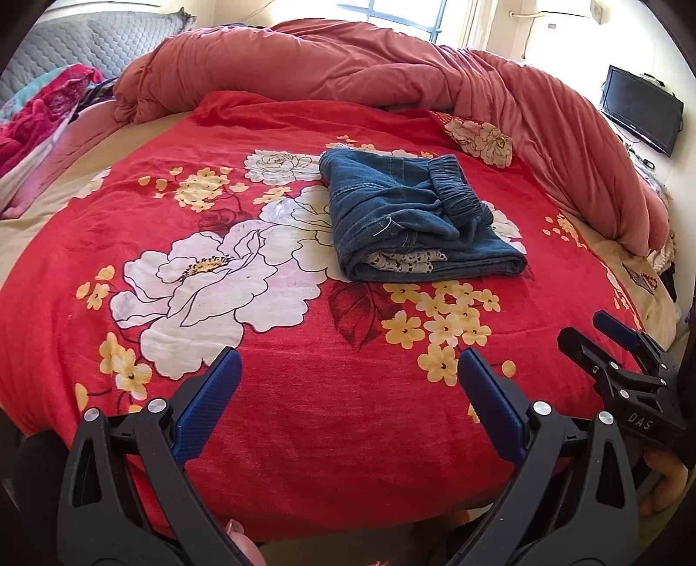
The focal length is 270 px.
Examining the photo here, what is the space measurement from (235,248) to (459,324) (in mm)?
174

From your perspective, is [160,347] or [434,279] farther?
[434,279]

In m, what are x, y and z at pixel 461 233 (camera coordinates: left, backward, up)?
(-0.098, -0.214, 0.039)

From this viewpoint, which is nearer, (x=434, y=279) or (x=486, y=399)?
(x=486, y=399)

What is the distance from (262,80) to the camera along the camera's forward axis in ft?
1.521

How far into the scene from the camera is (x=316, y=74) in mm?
470

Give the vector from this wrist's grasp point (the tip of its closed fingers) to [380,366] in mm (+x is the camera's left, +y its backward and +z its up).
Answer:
(-18, -10, -13)

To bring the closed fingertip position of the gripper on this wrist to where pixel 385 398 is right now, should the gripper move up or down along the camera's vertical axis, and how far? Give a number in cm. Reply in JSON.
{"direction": "down", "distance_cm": 2.8}

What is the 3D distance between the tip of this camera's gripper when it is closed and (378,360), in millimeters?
23

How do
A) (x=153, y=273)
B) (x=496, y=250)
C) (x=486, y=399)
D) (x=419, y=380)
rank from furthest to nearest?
(x=496, y=250), (x=153, y=273), (x=419, y=380), (x=486, y=399)

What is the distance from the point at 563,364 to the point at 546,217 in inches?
13.21

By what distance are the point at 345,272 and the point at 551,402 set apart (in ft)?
0.596

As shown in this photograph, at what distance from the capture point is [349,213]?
0.604ft

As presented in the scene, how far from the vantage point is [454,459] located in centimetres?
11.0

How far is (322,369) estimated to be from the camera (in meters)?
0.135

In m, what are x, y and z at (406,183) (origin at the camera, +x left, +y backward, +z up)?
(-0.058, -0.248, 0.092)

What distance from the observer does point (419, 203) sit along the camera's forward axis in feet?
0.637

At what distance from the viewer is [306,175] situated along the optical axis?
31.2cm

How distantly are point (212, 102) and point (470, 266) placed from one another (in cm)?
59.1

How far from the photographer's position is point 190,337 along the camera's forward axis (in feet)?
0.433

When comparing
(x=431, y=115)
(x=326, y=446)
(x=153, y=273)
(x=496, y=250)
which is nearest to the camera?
(x=326, y=446)

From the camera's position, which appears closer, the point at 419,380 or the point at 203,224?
the point at 419,380

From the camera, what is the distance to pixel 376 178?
0.691 feet

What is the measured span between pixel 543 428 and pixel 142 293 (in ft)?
0.719

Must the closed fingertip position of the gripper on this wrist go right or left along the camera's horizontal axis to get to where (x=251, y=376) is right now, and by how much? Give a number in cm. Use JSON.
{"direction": "left", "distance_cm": 4.9}

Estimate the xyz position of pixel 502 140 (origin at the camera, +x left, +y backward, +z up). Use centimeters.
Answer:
(-33.4, -45.2, 29.5)

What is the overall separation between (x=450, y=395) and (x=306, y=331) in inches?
3.59
